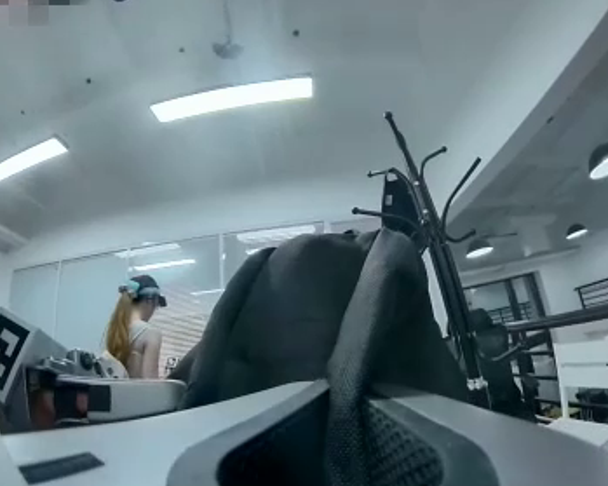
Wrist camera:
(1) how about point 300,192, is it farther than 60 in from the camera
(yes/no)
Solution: yes
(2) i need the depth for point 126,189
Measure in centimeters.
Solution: ~301.0 cm
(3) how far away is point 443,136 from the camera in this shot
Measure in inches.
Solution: ~85.1 in
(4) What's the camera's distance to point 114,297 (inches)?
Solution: ~101.9 in
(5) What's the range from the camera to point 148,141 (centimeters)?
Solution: ~266.8 cm
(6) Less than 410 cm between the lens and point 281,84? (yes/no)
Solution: yes
